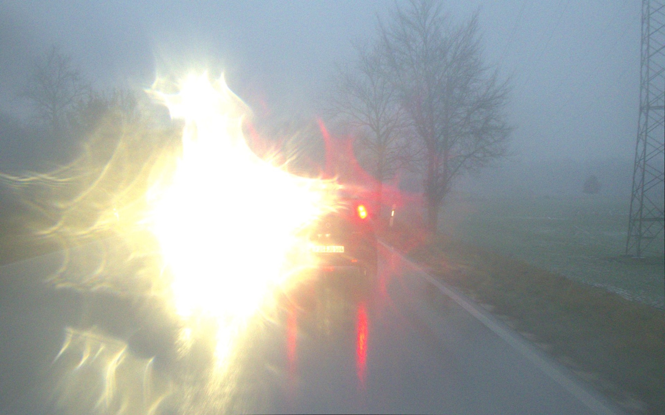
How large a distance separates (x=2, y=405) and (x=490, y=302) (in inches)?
342

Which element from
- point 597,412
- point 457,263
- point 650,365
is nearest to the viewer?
point 597,412

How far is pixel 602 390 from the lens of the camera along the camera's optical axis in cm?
927

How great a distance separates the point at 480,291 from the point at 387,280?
1.66 metres

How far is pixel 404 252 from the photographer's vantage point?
736 inches

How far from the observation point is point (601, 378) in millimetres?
9788

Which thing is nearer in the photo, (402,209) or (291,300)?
(291,300)

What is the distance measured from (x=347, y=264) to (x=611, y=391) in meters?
9.62

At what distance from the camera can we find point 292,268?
1875cm

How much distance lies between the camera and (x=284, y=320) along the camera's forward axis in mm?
18787

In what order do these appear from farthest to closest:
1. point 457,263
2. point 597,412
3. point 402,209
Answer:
point 402,209 → point 457,263 → point 597,412

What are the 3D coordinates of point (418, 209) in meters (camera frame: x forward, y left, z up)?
(41.03, -3.04, -0.22)

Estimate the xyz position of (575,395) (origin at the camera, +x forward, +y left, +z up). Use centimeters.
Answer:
(902, -186, -145)

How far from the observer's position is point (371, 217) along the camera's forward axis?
18.9m

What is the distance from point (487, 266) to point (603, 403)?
13.3 m

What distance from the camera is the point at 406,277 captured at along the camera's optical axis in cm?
1865

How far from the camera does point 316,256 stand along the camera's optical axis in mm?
18728

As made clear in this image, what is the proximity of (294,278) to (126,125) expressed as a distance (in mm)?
56574

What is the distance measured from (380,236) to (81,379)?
31.9ft

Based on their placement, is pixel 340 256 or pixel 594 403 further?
pixel 340 256

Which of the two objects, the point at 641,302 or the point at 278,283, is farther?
the point at 278,283

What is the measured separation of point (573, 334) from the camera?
38.4 ft

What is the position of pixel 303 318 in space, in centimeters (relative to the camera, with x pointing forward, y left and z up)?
(1886, 43, -182)
